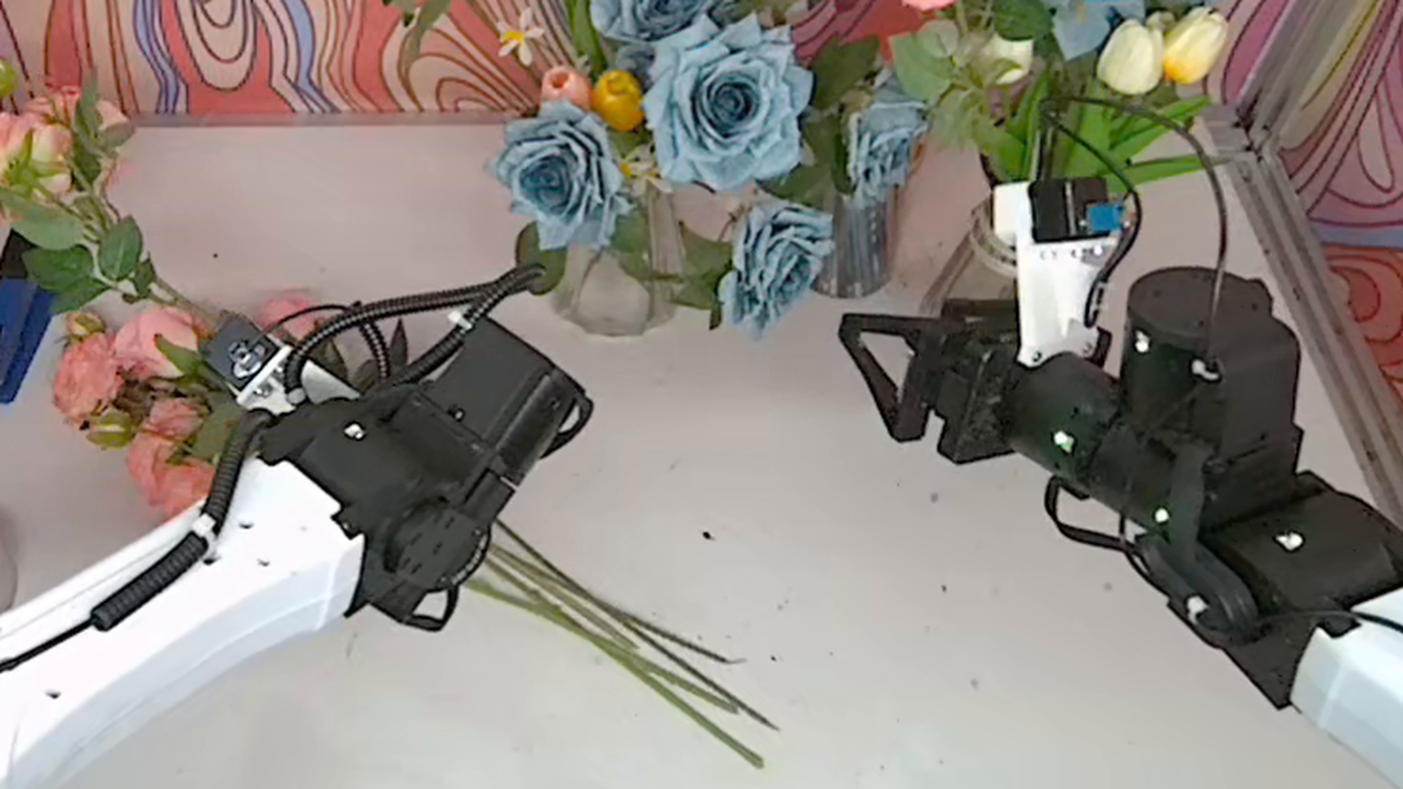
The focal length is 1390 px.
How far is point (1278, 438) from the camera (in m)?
0.591
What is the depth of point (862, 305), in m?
1.100
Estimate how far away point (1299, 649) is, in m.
0.547
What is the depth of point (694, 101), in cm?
73.2
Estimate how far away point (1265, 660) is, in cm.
56.3
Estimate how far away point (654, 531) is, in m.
0.977
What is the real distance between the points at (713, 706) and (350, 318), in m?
0.381
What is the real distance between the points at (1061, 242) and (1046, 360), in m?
0.060
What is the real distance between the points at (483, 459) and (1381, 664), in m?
0.363
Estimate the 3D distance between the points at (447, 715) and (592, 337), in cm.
31.9
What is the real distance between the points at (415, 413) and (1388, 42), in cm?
89.5
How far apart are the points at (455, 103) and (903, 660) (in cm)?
62.5
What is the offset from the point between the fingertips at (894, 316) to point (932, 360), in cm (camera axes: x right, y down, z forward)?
-0.6, 1.7, -9.8
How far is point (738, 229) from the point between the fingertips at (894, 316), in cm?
10.3
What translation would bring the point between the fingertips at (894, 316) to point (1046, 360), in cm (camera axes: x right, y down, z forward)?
5.1, 1.7, -9.6
